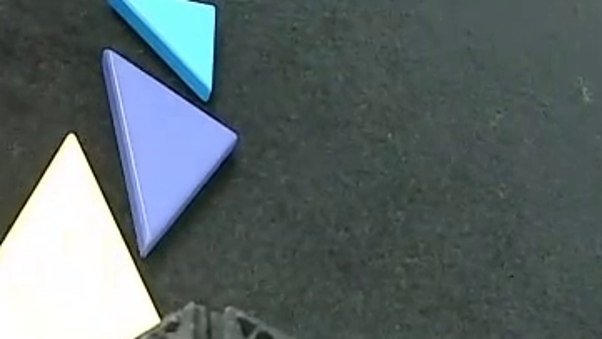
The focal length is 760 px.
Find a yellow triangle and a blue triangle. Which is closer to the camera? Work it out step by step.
Yellow triangle: pixel (60, 298), depth ≈ 18.4 cm
Blue triangle: pixel (170, 144), depth ≈ 21.4 cm
Compare the depths: 18.4 < 21.4
Closer: yellow triangle
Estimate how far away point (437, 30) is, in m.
0.275
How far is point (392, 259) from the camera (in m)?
0.221
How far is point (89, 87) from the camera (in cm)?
21.8
